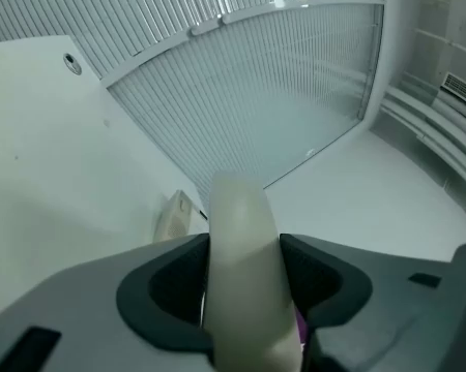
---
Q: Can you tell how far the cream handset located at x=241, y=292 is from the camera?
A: 0.083m.
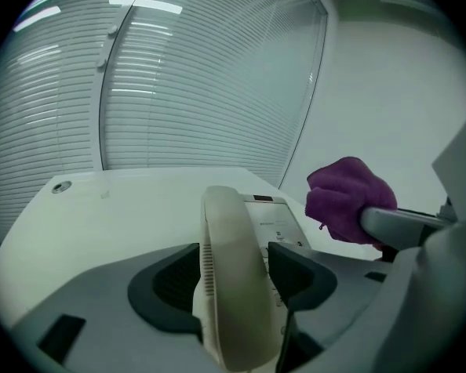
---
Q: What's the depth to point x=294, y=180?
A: 0.914m.
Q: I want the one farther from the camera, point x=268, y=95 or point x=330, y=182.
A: Point x=268, y=95.
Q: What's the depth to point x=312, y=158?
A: 0.770m.
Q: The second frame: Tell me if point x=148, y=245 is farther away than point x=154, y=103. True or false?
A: False.
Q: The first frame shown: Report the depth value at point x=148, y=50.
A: 0.333m.
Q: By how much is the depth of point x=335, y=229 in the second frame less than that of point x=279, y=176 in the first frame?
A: 1.167m.
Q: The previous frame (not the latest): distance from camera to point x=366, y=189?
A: 1.089m.
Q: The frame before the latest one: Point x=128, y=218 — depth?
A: 0.274m.
